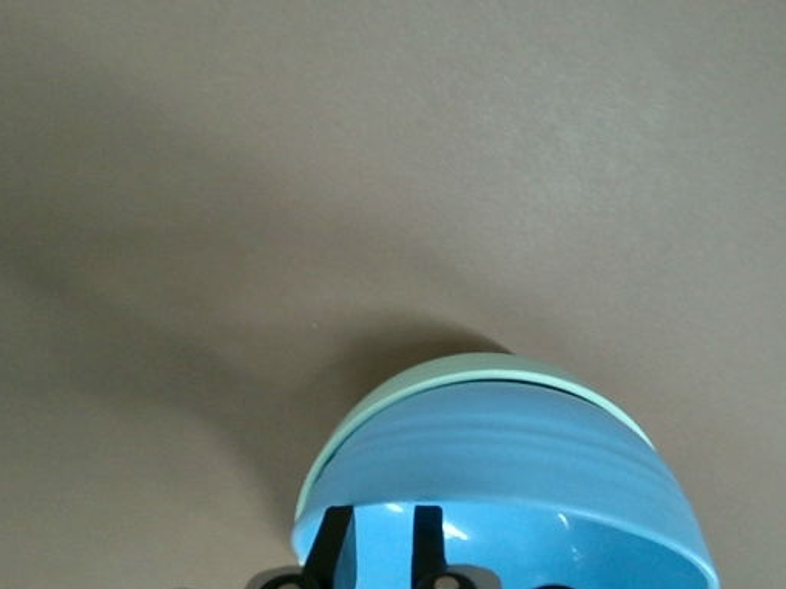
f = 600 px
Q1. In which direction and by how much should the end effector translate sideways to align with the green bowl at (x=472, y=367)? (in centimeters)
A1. 2.7 right

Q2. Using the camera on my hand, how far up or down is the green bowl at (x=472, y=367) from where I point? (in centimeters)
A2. 4.1 up

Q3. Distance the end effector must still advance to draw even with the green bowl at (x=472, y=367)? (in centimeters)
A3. 4.3

